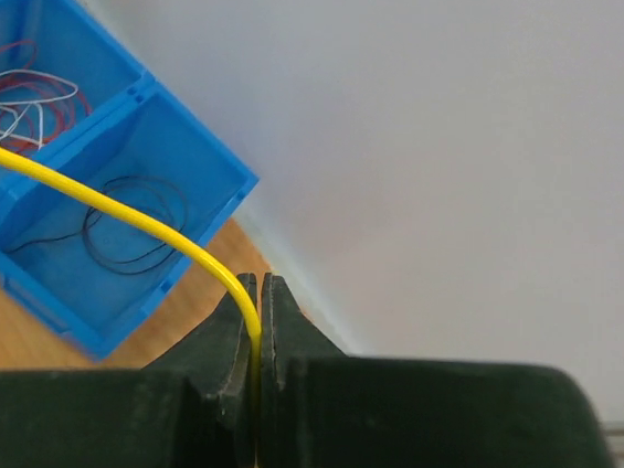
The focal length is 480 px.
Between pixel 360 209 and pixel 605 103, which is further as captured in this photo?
pixel 360 209

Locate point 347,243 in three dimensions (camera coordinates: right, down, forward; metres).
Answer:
(0.041, 0.011, 0.583)

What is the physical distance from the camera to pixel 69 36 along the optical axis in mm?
472

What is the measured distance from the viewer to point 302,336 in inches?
3.76

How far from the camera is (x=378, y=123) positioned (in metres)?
0.485

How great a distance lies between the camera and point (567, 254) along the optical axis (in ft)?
1.499

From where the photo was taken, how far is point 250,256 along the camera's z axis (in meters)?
0.617

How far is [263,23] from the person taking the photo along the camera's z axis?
0.494 meters

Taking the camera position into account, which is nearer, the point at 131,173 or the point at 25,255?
the point at 25,255

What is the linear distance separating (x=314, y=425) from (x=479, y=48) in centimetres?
43.2

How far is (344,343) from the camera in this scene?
0.660m

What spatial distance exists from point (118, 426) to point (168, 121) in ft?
1.664

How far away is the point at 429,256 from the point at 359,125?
0.161m

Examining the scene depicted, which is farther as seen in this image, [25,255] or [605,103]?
[25,255]

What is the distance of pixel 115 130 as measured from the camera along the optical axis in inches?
17.72

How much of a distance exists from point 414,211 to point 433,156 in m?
0.066

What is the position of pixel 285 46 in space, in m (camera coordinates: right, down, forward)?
(-0.029, -0.196, 0.494)

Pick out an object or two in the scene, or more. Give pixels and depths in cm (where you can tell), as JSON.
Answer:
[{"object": "blue bin", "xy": [48, 302], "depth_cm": 38.8}, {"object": "thin black wire", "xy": [125, 230]}]
